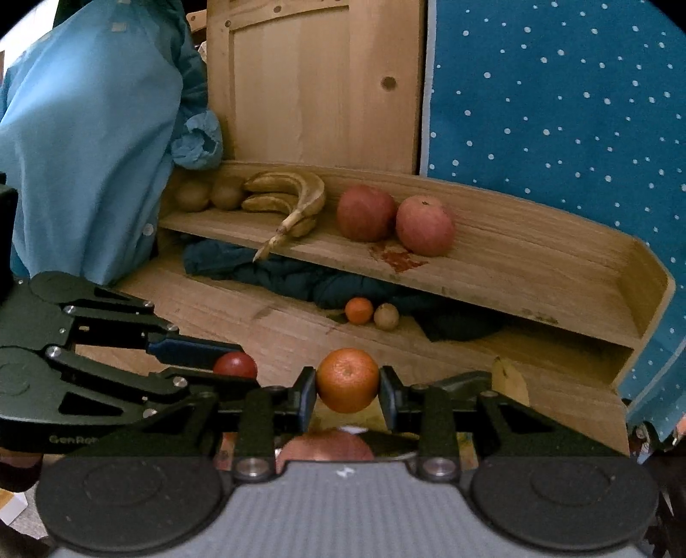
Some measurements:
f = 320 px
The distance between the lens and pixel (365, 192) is 0.328 m.
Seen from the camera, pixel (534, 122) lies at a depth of 0.261 m.
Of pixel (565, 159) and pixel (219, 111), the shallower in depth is pixel (565, 159).
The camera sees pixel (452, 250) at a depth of 0.336 m.
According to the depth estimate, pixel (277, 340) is 0.319 m from the camera.
